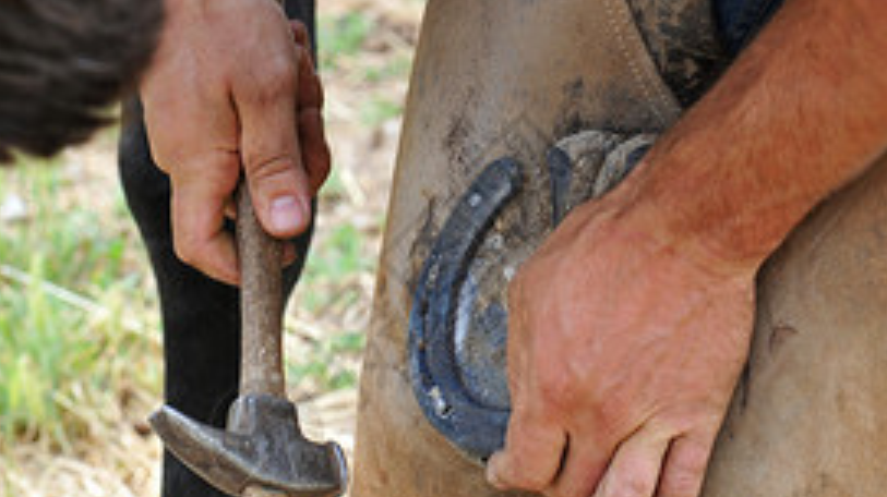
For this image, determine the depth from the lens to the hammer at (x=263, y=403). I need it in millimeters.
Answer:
~1393 mm
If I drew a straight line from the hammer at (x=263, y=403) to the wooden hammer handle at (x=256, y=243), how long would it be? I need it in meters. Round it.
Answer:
~0.10 m
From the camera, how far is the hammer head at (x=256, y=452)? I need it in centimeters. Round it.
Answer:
~137 cm
